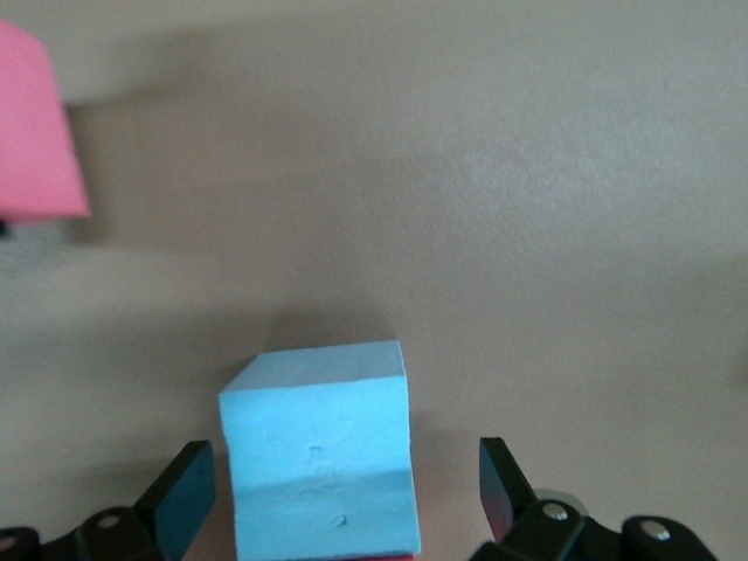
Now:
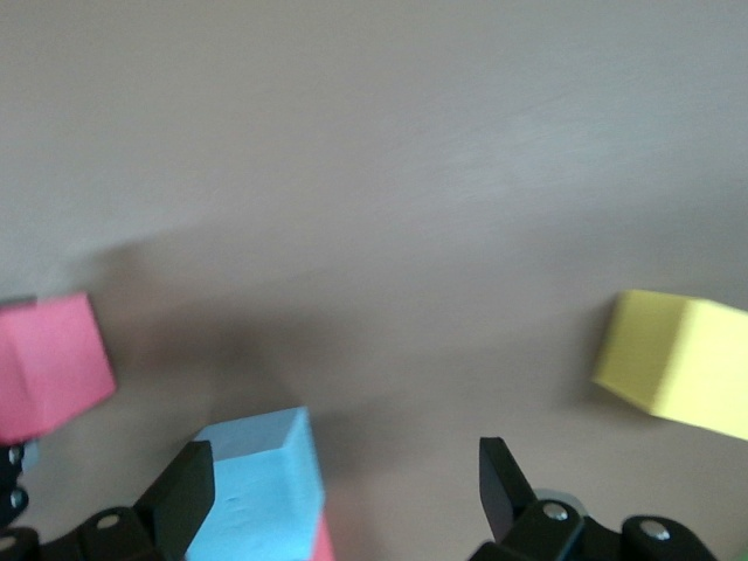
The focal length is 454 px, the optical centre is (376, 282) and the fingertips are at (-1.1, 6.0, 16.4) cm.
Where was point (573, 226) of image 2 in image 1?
out of view
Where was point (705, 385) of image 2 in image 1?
out of view
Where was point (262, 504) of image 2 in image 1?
[360, 459]
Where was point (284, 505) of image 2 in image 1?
[393, 464]
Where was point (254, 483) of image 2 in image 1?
[351, 425]
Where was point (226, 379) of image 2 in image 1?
[296, 289]
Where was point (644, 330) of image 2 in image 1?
out of view
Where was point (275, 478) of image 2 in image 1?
[383, 420]
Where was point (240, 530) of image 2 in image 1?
[322, 496]
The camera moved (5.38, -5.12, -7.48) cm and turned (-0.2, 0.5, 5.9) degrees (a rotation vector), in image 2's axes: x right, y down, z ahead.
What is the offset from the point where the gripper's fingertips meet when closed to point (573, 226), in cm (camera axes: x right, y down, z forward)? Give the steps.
In image 1: out of view, so can't triangulate
Depth by eye ~ 27.2 cm
Right of the camera = (x - centre x) * depth / focal length = (573 - 376) * 27.2 / 454 = 11.8 cm
Down from the camera = (y - centre y) * depth / focal length = (226 - 282) * 27.2 / 454 = -3.4 cm
From the fingertips = (right, down, depth) - fingertips = (11.8, -3.4, 27.2) - (-1.1, 6.0, 16.4) = (12.9, -9.4, 10.8) cm
Would closing now pinch that exact spot? no
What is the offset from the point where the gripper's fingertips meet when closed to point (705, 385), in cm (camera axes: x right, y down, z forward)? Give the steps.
In image 1: out of view, so can't triangulate
Depth by eye ~ 22.7 cm
Right of the camera ~ 16.7 cm
Down from the camera ~ 5.2 cm
From the fingertips = (right, down, depth) - fingertips = (16.7, 5.2, 22.7) - (-1.1, 6.0, 16.4) = (17.8, -0.8, 6.3) cm
Would closing now pinch that exact spot? no
